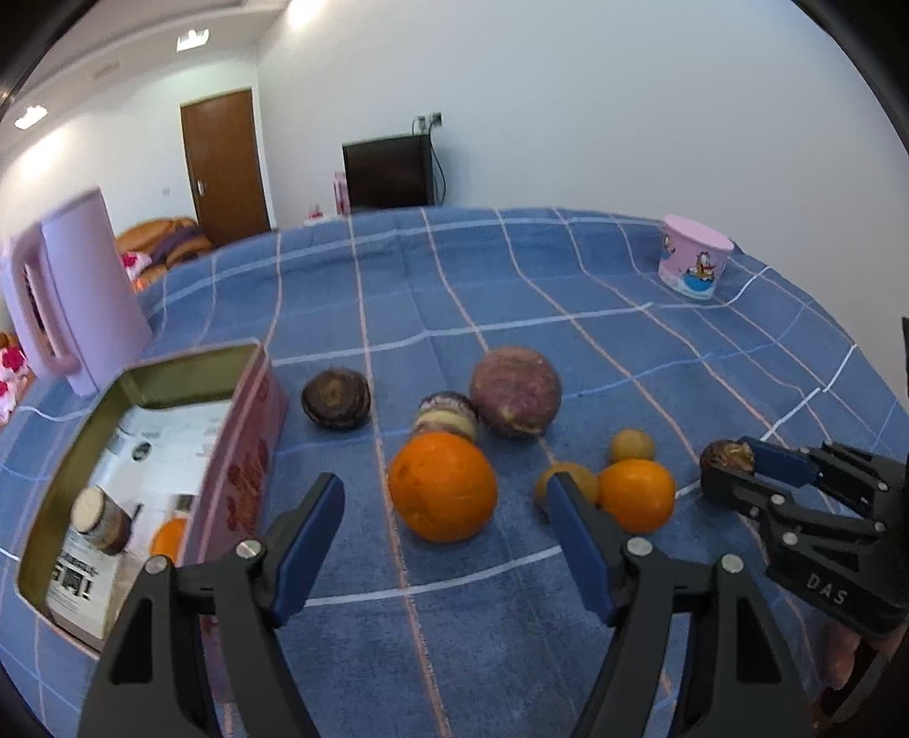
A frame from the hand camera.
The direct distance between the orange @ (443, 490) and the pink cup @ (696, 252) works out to 40.7 centimeters.
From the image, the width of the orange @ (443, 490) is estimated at 4.6 centimeters.
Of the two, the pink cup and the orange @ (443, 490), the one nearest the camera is the orange.
